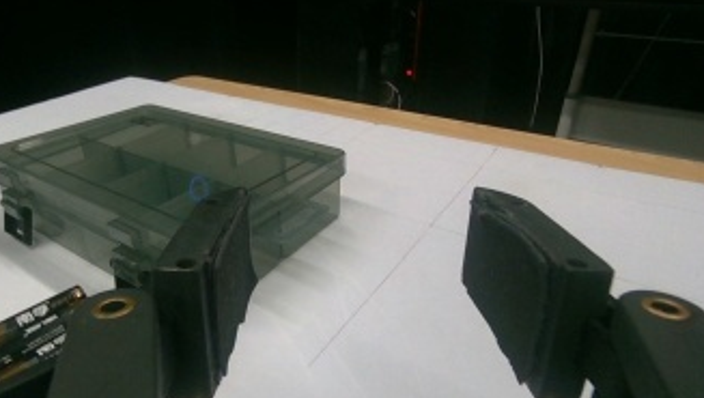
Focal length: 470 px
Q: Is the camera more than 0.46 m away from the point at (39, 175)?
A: no
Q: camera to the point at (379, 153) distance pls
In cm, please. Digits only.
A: 41
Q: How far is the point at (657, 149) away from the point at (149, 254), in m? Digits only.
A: 1.61
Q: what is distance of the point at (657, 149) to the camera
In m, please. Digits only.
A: 1.45
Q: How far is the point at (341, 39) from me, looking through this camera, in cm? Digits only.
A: 163
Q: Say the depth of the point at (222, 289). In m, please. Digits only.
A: 0.08
